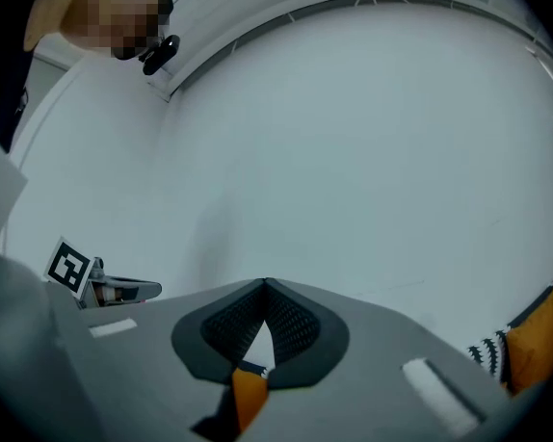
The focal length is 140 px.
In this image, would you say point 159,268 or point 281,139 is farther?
point 159,268

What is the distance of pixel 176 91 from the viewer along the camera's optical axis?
92.5 centimetres

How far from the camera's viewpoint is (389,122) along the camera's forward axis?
1.080 feet

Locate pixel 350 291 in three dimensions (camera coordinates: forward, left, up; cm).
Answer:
(35.1, -19.6, -18.9)

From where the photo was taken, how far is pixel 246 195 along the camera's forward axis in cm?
51.2

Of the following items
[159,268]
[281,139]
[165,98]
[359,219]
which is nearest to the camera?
[359,219]

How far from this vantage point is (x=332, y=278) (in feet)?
1.222

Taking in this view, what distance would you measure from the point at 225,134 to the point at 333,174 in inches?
21.06

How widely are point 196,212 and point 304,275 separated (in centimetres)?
53.7

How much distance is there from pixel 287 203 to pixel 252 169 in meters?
0.194

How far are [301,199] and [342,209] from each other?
122 millimetres

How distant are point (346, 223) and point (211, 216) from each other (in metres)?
0.502

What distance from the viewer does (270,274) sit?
0.448 m

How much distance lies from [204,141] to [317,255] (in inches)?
30.21

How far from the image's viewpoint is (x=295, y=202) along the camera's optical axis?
436 mm

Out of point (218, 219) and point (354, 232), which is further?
point (218, 219)

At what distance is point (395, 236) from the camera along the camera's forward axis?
1.039ft

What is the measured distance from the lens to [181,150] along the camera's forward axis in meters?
0.741

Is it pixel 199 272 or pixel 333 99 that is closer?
pixel 333 99

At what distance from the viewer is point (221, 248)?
53.7cm

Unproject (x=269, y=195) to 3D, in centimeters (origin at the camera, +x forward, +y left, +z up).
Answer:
(47.5, 2.4, 8.3)

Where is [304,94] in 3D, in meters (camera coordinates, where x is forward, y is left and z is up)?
(0.454, -0.119, 0.496)

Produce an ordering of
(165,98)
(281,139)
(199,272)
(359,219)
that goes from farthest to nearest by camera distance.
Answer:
1. (165,98)
2. (199,272)
3. (281,139)
4. (359,219)
